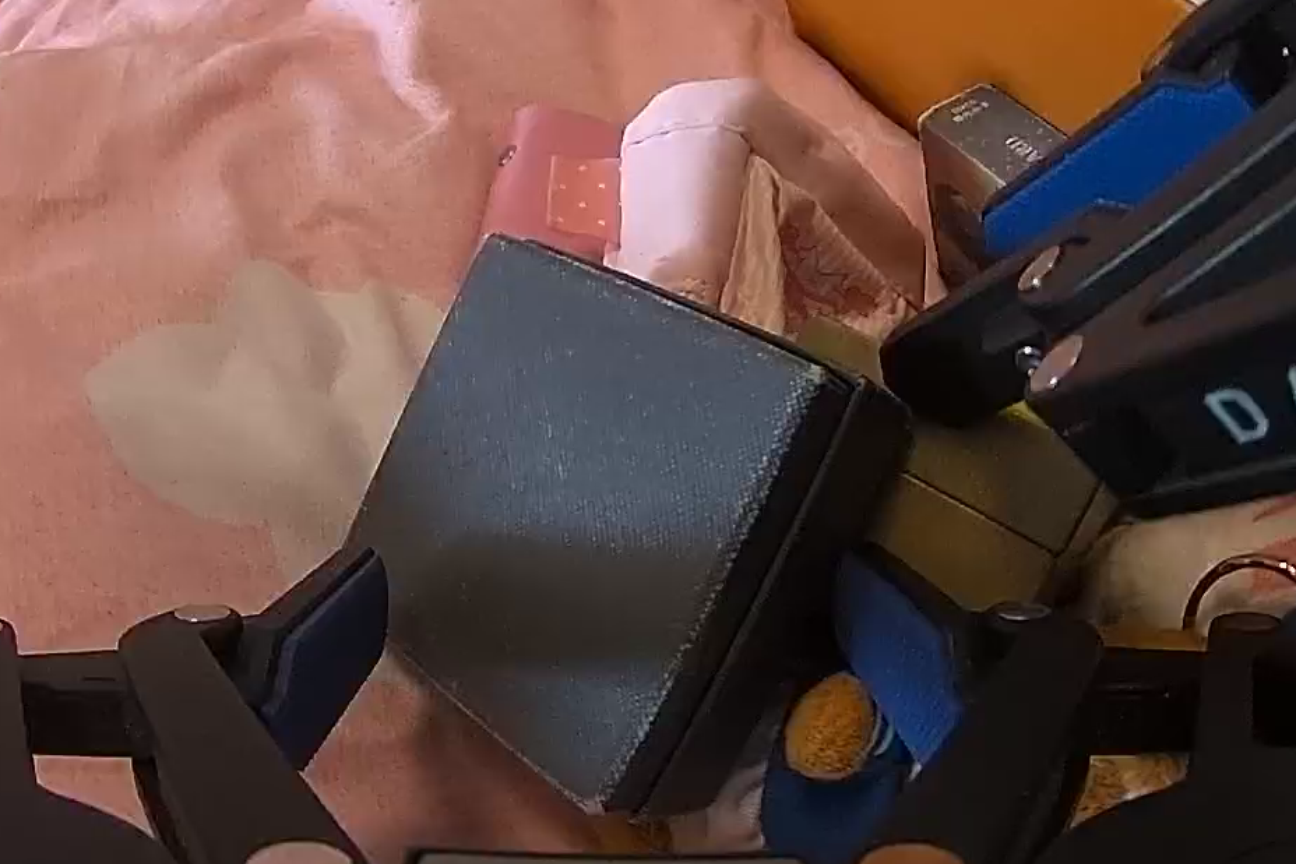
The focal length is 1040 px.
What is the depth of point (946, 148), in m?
0.251
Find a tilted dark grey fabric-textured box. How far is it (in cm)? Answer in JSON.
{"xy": [606, 501], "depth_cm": 14.5}
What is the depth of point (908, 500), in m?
0.156
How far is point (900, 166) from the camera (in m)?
0.305
